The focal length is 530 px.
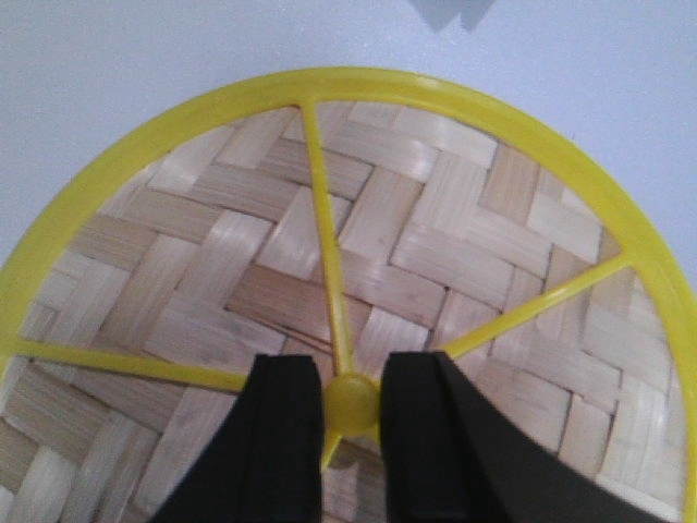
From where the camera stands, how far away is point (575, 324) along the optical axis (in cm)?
14.7

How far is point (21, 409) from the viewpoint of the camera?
0.136m

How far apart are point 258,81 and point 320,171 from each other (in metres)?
0.036

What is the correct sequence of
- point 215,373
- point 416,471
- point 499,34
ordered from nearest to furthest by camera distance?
point 416,471, point 215,373, point 499,34

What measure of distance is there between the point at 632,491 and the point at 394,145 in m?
0.111

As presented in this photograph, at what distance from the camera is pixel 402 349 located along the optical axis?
0.137 meters

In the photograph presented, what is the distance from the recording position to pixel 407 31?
347 mm

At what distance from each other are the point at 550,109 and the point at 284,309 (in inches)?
10.53

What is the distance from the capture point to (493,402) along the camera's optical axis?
0.440ft

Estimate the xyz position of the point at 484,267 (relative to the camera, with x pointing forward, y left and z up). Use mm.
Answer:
(149, -39, -5)

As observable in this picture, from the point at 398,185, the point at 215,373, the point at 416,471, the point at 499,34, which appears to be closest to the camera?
the point at 416,471

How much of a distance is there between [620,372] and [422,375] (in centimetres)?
7.1

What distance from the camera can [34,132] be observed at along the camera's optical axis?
318 mm

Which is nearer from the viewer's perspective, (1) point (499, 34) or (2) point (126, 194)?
(2) point (126, 194)

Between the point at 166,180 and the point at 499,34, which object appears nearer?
the point at 166,180

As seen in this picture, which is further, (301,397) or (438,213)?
(438,213)

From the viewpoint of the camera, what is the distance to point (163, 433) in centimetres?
12.9

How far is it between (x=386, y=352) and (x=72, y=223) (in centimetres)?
9.7

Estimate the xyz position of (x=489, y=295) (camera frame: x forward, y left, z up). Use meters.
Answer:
(0.146, -0.039, -0.013)

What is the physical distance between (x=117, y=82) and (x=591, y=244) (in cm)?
28.9

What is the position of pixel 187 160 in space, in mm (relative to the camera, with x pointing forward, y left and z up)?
(162, 47, 27)

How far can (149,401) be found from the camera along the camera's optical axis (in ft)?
0.435

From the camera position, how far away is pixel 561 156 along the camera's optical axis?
0.542 ft
